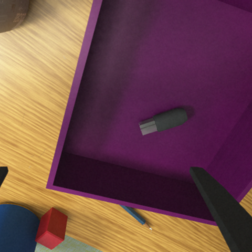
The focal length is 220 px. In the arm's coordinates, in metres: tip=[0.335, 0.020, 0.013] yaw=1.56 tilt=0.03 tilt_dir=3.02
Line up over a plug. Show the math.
Plug: at (164, 121)
Going straight down, the gripper lands at: (98, 102)
Error right in the image ≈ 0.062 m
Error up in the image ≈ -0.014 m
Image right, in the arm's axes = (cos(yaw), sin(yaw)) = (cos(1.56), sin(1.56)) = (0.011, 1.000)
Image up, in the arm's axes = (-sin(yaw), cos(yaw)) = (-1.000, 0.011)
Move = error right * image right + error up * image up = 0.062 * (0.011, 1.000) + (-0.014) * (-1.000, 0.011) = (0.015, 0.062) m
New position = tip + move = (0.335, 0.020) + (0.015, 0.062) = (0.350, 0.082) m
Distance to move = sqrt(0.015^2 + 0.062^2) = 0.064 m
Lined up before moving (within 0.02 m)? 0.064 >= 0.02, so no
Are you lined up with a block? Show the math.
Block: at (52, 229)
Going straight down, the gripper lands at: (98, 102)
Error right in the image ≈ -0.054 m
Error up in the image ≈ -0.146 m
Image right, in the arm's axes = (cos(yaw), sin(yaw)) = (cos(1.56), sin(1.56)) = (0.011, 1.000)
Image up, in the arm's axes = (-sin(yaw), cos(yaw)) = (-1.000, 0.011)
Move = error right * image right + error up * image up = -0.054 * (0.011, 1.000) + (-0.146) * (-1.000, 0.011) = (0.145, -0.056) m
New position = tip + move = (0.335, 0.020) + (0.145, -0.056) = (0.480, -0.036) m
Distance to move = sqrt(0.145^2 + (-0.056)^2) = 0.155 m
Lined up (within 0.02 m)? 0.155 >= 0.02, so no
